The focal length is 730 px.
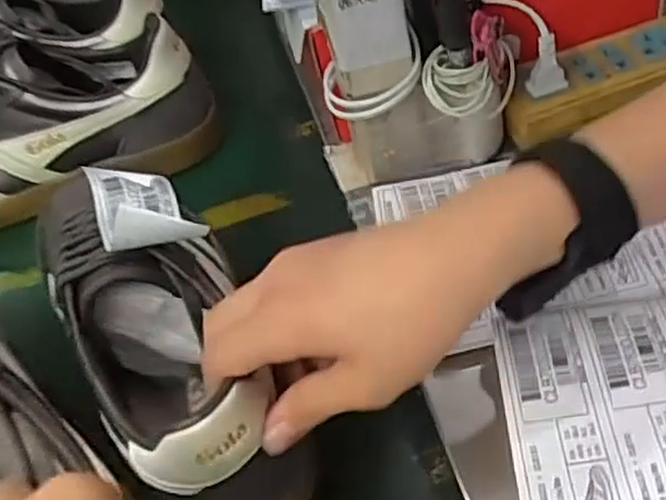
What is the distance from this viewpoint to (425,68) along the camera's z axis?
41.2cm

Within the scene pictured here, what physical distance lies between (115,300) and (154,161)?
17.6 centimetres

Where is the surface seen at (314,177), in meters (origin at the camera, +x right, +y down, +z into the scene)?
(-0.013, -0.059, 0.588)

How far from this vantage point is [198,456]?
1.032ft

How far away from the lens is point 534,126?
43.5cm

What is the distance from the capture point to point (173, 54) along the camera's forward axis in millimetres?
501

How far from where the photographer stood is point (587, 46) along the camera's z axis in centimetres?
46.0

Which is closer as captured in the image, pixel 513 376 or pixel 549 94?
pixel 513 376

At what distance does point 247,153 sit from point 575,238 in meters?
0.32

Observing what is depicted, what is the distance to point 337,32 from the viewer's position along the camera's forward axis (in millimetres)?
376

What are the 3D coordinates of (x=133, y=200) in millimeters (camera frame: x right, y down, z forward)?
(-106, -28, 416)

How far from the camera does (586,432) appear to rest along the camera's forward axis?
316mm

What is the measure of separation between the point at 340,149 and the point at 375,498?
0.739ft

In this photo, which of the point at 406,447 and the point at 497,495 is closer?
the point at 497,495

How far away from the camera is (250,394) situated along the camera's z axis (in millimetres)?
322

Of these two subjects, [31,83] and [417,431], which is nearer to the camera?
[417,431]

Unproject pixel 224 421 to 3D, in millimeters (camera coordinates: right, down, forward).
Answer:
(-42, 68, 315)

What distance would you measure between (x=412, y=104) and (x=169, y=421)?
0.690ft

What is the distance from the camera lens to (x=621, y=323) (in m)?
0.34

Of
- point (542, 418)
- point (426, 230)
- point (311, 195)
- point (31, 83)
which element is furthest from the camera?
point (311, 195)

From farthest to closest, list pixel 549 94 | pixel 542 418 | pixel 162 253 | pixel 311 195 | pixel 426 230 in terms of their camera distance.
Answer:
pixel 311 195 → pixel 549 94 → pixel 162 253 → pixel 542 418 → pixel 426 230

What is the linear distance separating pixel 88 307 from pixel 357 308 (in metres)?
0.14

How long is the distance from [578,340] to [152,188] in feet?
0.77
